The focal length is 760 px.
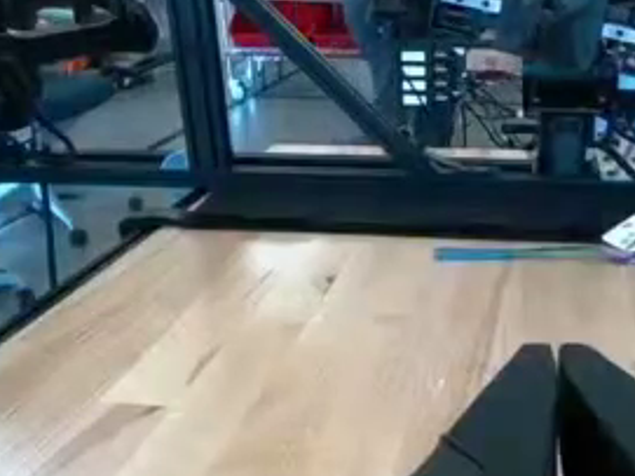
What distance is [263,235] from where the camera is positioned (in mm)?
684

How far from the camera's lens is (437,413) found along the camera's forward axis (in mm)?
402

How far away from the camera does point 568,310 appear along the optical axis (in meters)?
0.497

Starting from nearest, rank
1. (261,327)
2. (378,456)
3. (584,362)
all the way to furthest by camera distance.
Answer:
(584,362), (378,456), (261,327)

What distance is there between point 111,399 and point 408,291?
0.684ft

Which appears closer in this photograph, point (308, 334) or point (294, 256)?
point (308, 334)

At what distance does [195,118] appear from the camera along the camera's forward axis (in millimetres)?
804

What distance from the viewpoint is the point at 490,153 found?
800mm

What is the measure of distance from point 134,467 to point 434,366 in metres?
0.170

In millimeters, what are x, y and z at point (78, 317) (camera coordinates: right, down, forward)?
(-158, 55, 562)

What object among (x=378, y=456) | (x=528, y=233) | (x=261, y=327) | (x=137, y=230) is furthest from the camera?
(x=137, y=230)

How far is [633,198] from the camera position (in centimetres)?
66.9

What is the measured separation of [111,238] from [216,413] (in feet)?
1.402

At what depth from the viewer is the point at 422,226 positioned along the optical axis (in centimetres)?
66.0

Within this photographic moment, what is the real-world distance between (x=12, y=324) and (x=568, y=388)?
52.5 cm

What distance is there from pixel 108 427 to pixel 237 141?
19.81 inches

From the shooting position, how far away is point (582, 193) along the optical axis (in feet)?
2.280

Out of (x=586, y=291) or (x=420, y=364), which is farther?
(x=586, y=291)

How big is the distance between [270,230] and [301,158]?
0.618 ft

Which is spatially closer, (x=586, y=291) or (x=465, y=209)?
(x=586, y=291)

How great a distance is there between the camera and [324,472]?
0.367 m

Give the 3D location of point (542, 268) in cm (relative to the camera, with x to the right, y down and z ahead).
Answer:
(17.4, 2.3, 56.8)

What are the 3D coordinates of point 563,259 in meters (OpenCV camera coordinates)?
(0.195, 0.016, 0.580)
